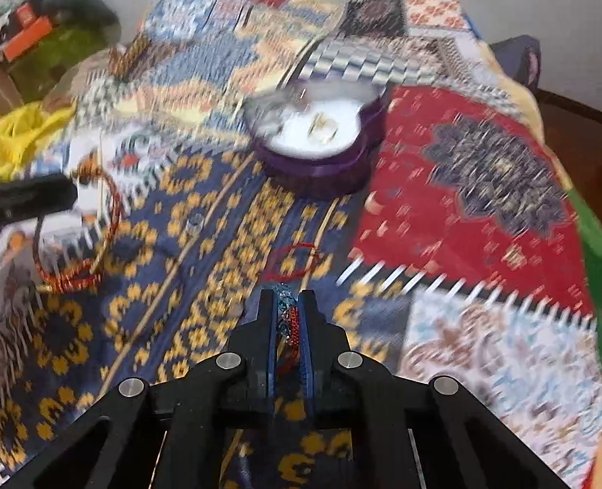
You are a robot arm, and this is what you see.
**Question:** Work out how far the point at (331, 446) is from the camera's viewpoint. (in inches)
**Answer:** The z-distance from the camera to the point at (331, 446) is 4.0 in.

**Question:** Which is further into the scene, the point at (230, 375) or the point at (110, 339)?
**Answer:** Depth comparison of the point at (230, 375) and the point at (110, 339): the farther is the point at (110, 339).

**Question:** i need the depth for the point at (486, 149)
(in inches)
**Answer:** The estimated depth of the point at (486, 149) from the camera is 7.4 in.

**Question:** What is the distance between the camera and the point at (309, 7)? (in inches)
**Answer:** Looking through the camera, the point at (309, 7) is about 22.0 in away.

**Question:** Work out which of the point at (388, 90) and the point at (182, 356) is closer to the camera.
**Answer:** Of the two, the point at (388, 90) and the point at (182, 356), the one nearest the camera is the point at (182, 356).

